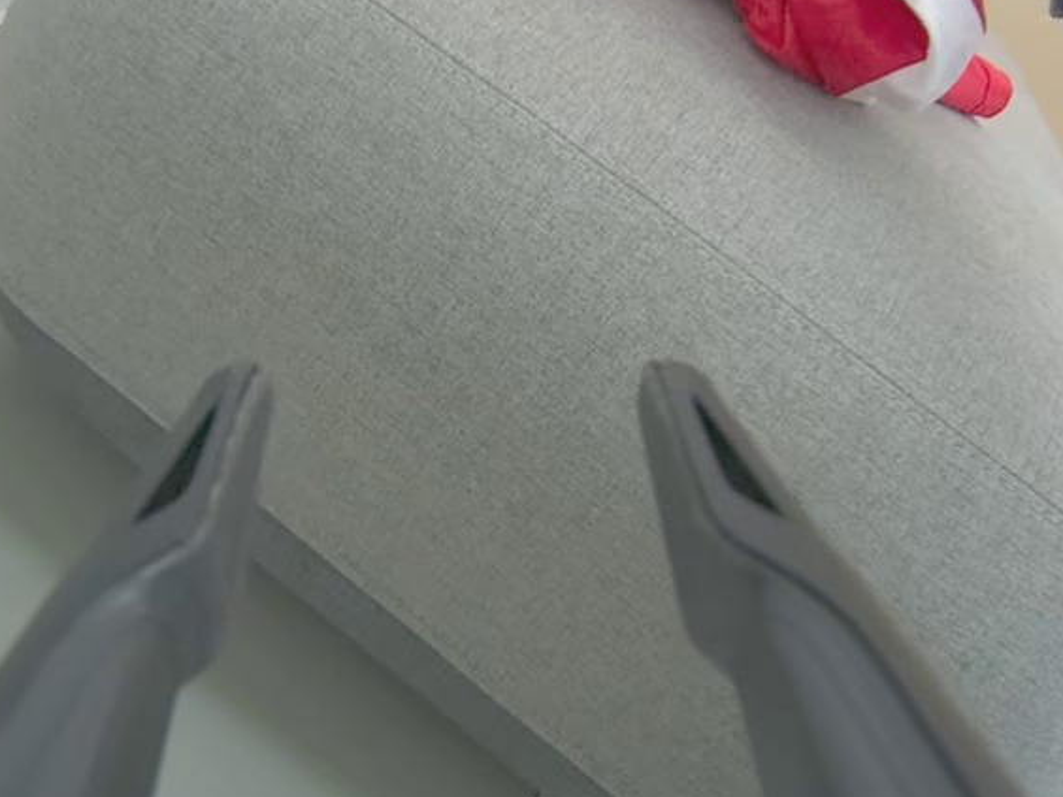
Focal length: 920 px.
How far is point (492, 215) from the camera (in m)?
0.333
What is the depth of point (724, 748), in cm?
36.7
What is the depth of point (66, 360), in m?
0.447
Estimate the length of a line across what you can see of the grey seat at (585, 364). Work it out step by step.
True size: about 35.0 cm
Edge pixels: (439, 707), (734, 16)
Size in pixels = sqrt((734 - 439)^2 + (707 - 16)^2) = 751 px
